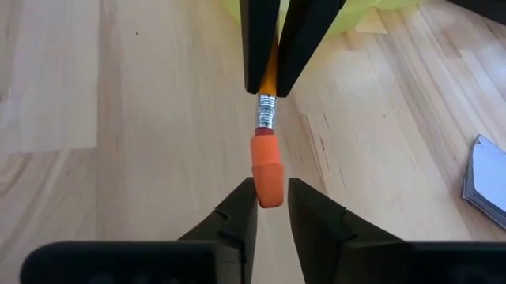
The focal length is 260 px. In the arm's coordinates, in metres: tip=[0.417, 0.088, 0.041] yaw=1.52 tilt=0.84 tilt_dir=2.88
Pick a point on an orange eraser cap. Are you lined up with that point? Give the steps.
Orange eraser cap: at (266, 169)
Where the gripper would land if lowered vertically: (275, 186)
Gap right in the image ~ -0.009 m
Gap up in the image ~ 0.001 m
Image right, in the arm's axes = (cos(yaw), sin(yaw)) = (cos(1.52), sin(1.52)) = (0.051, 0.999)
Image up, in the arm's axes = (-sin(yaw), cos(yaw)) = (-0.999, 0.051)
Move = gap right * image right + gap up * image up = -0.009 * (0.051, 0.999) + 0.001 * (-0.999, 0.051) = (-0.001, -0.009) m
New position = tip + move = (0.417, 0.088) + (-0.001, -0.009) = (0.416, 0.079) m
Distance to move = sqrt((-0.001)**2 + (-0.009)**2) = 0.009 m
Lined up (within 0.02 m)? 0.009 < 0.02, so yes
